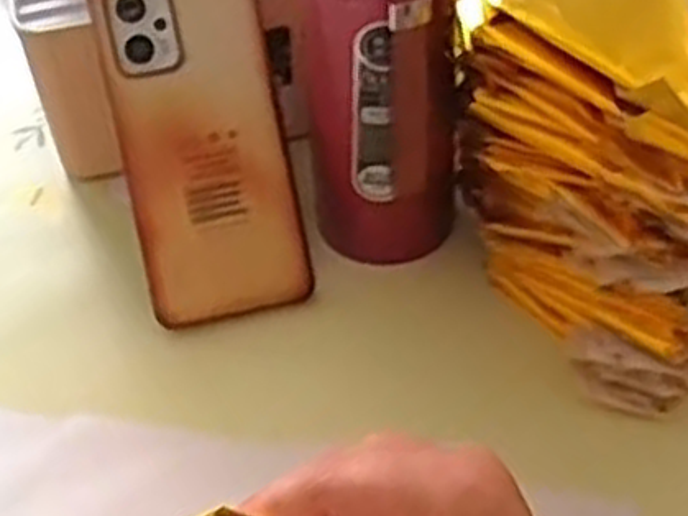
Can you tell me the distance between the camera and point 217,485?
469 millimetres

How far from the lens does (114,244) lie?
0.56 metres

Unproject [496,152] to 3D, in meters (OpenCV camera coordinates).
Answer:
(0.063, -0.044, 0.480)

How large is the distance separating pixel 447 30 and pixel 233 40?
4.09 inches

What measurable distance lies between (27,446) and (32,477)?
1.6 centimetres

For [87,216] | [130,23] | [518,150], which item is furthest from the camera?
[87,216]

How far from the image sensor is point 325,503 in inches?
13.76

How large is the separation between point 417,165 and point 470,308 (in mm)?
82

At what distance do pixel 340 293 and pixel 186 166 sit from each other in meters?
0.09

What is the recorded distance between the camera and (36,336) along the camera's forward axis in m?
0.53

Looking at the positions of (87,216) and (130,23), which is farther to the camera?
(87,216)

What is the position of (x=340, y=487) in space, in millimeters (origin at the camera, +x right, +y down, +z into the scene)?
(-1, 70, 350)

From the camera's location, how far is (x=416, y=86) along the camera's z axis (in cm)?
46.6

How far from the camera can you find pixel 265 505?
1.166 ft

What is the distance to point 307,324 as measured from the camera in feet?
1.76

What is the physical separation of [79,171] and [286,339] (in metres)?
0.15

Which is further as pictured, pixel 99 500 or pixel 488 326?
pixel 488 326

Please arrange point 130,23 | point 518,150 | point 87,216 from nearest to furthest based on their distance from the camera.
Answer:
1. point 518,150
2. point 130,23
3. point 87,216

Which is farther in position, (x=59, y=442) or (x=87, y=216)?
(x=87, y=216)

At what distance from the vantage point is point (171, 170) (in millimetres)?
526

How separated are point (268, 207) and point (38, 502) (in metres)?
0.17

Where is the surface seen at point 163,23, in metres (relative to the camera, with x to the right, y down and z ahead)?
(-0.082, -0.106, 0.522)

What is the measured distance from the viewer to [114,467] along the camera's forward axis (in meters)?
0.48
